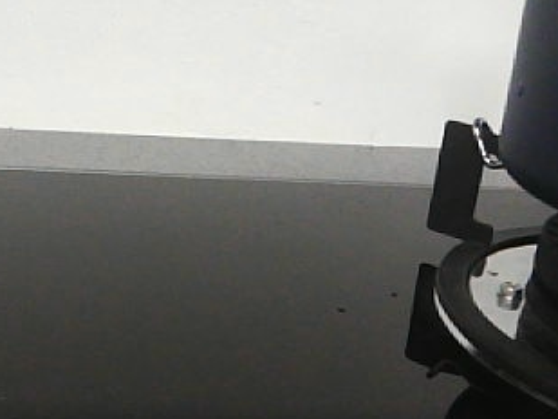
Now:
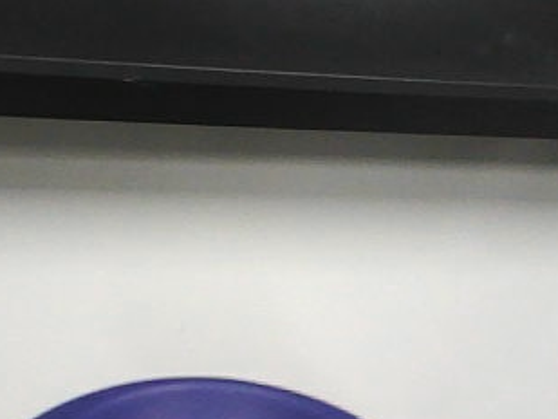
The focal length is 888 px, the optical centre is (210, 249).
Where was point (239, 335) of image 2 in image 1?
out of view
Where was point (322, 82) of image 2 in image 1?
out of view
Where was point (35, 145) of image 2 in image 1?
out of view
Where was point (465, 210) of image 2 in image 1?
out of view
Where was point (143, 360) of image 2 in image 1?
out of view
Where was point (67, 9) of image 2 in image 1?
out of view
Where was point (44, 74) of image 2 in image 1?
out of view
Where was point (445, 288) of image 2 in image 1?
out of view
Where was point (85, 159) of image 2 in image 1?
out of view
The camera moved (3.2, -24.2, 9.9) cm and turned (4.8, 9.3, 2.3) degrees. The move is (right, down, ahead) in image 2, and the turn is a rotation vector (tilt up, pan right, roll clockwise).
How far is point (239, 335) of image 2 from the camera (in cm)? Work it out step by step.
Same point in image 1: out of view, so can't triangulate
Depth by eye ≈ 43.9 cm
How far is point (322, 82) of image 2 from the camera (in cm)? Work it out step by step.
Same point in image 1: out of view, so can't triangulate
Depth by eye ≈ 33.6 cm
